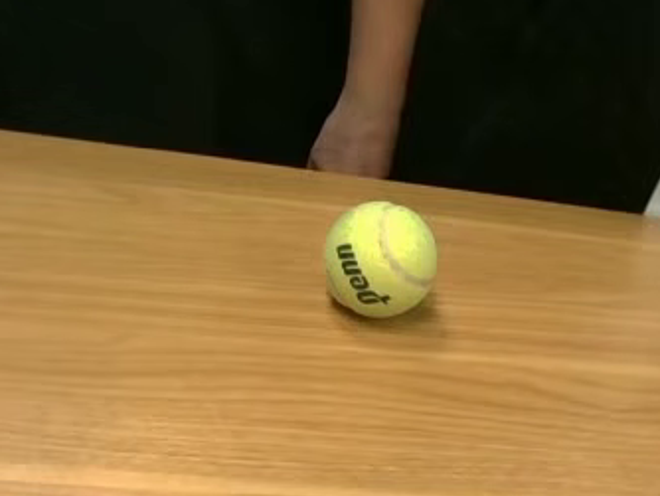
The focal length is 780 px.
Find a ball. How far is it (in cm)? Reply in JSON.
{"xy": [382, 248], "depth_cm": 40.9}
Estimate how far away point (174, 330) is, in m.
0.39
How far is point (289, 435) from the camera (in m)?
0.34
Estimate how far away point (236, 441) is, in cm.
33.3
